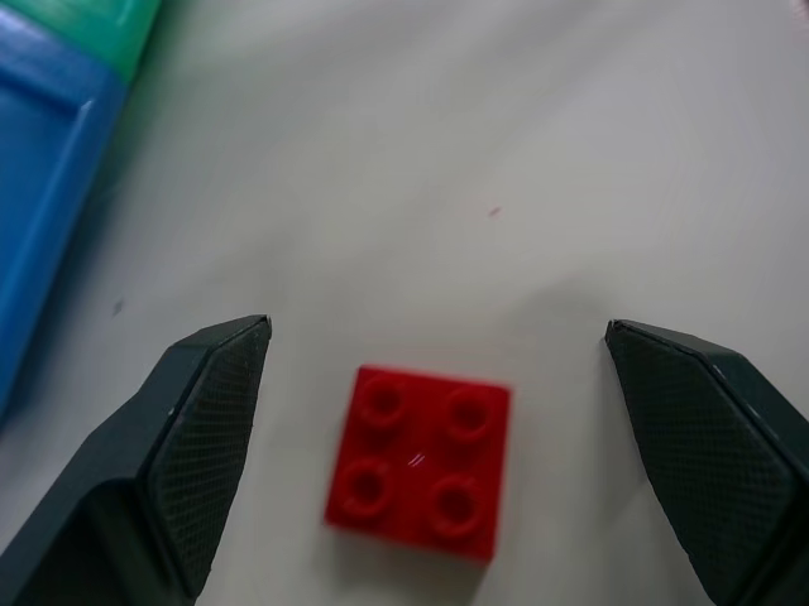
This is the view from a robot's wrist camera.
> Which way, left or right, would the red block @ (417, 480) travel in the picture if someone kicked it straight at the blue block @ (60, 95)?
left
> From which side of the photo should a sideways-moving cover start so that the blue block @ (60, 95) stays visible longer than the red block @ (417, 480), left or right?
right
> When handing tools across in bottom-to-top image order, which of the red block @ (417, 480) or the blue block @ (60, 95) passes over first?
the red block
